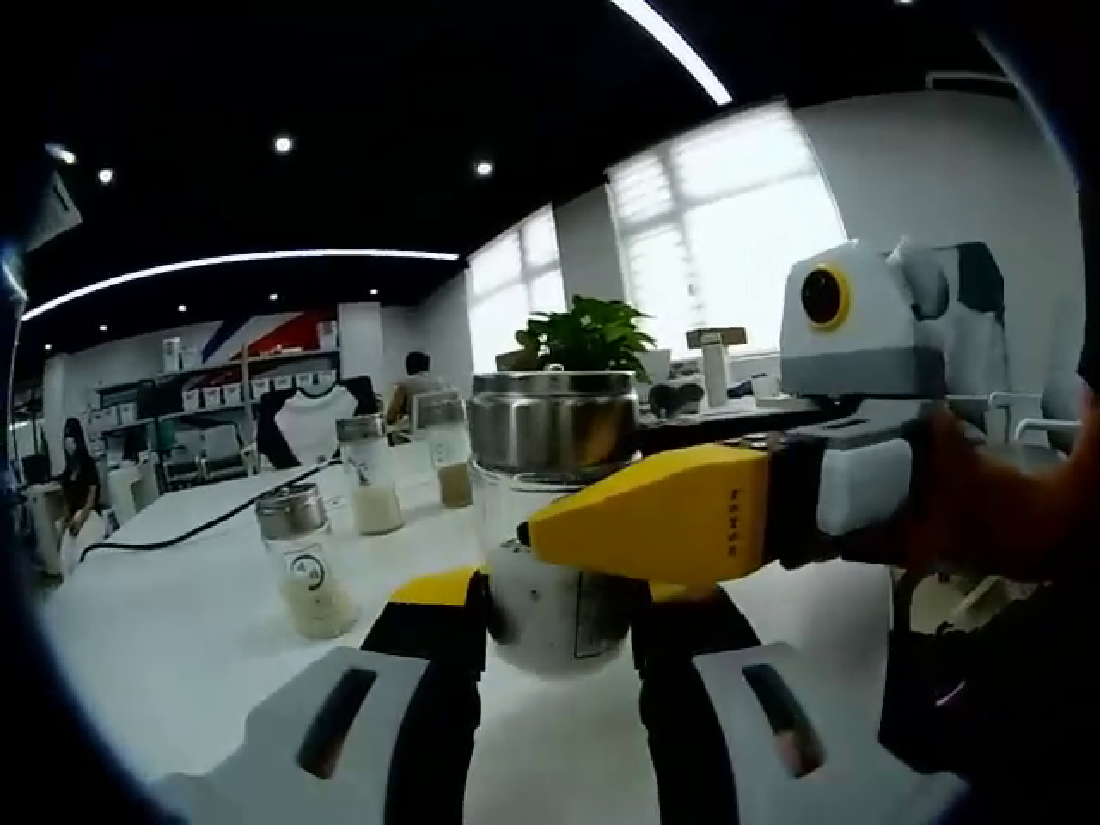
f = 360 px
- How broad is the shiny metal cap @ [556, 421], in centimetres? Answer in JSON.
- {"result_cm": 2.1}
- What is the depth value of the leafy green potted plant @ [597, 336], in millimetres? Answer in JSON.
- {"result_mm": 907}
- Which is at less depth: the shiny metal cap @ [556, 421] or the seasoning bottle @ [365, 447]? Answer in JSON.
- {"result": "shiny metal cap"}
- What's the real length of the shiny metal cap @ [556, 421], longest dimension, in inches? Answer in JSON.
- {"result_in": 1.5}
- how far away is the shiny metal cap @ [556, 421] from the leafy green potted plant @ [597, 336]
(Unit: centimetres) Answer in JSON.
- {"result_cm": 85.9}
